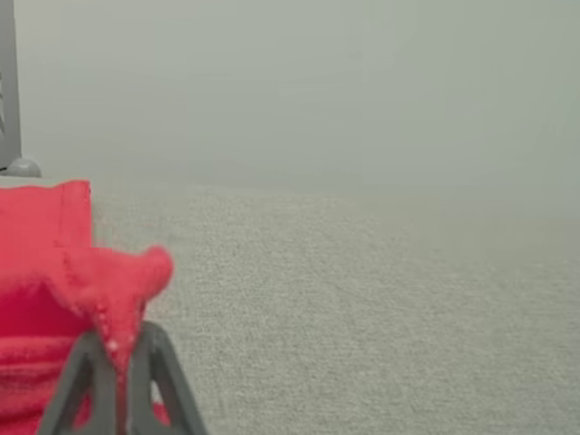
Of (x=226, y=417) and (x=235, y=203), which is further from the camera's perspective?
(x=235, y=203)

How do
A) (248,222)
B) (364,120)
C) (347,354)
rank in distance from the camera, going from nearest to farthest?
(347,354), (248,222), (364,120)

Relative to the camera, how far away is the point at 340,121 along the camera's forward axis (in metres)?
0.735

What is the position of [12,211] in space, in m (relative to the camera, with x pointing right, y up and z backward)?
(-0.140, 0.005, -0.311)

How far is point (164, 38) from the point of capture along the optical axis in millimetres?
660

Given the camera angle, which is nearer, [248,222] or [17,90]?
[248,222]

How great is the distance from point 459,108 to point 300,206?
0.393 meters

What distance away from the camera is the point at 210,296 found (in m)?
0.289

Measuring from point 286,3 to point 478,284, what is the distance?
1.349 ft

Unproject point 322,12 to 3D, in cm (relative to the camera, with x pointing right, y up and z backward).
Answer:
(2.6, 19.7, -67.8)

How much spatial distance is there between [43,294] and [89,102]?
1.979 ft

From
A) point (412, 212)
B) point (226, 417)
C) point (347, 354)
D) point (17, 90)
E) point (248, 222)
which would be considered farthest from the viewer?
point (17, 90)

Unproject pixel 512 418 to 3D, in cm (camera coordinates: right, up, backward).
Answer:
(8.0, -7.5, -25.9)

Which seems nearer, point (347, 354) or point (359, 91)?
point (347, 354)

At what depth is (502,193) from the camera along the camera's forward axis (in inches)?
31.74

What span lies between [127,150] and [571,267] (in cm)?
46.7

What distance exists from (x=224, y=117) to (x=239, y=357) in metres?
0.488

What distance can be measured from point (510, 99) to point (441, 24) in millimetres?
115

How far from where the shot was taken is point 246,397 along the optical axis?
23.3 centimetres

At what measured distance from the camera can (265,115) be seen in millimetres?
717

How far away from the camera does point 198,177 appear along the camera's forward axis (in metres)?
0.739

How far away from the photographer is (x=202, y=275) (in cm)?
30.4

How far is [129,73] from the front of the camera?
670 mm
